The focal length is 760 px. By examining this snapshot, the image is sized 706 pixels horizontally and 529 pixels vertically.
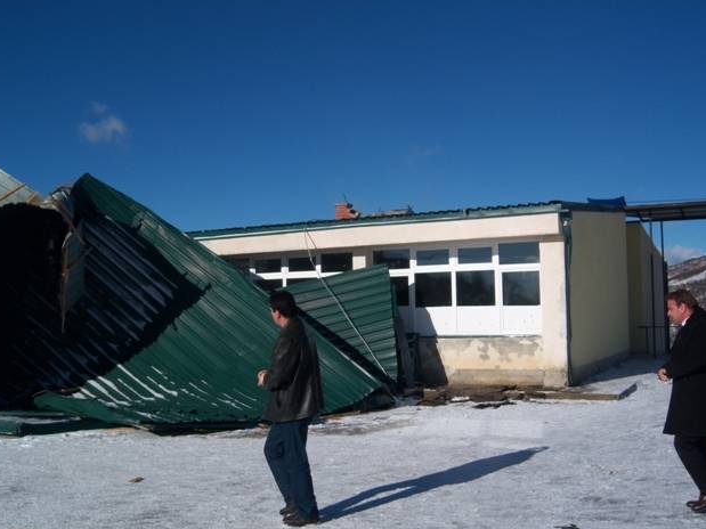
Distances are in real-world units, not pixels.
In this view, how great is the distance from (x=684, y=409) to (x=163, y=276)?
9363 millimetres

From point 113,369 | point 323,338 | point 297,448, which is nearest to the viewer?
point 297,448

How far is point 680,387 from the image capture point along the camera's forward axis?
5.83 m

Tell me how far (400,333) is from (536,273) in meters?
2.84

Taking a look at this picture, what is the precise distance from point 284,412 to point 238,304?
24.1 ft

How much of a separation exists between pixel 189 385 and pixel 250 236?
669 centimetres

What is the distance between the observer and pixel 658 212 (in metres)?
19.3

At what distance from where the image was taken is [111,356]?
37.3 feet

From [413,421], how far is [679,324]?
5.57 m

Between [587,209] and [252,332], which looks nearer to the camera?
[252,332]

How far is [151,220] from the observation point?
1385cm

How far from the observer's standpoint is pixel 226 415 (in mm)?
10142

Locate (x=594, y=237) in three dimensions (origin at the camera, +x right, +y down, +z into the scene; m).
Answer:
(5.14, -0.57, 16.14)

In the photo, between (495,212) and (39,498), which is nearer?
(39,498)

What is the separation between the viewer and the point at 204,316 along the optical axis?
41.1 feet

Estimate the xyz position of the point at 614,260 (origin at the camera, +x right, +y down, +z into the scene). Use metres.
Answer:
(6.10, -0.09, 17.71)

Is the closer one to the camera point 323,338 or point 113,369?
point 113,369

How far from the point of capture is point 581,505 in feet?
20.0

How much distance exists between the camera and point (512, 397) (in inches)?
515

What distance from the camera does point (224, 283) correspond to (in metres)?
13.2

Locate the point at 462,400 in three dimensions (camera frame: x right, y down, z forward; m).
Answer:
(1.87, 2.32, 12.94)

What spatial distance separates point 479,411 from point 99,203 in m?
7.50

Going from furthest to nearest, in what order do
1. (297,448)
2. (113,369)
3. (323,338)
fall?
(323,338), (113,369), (297,448)
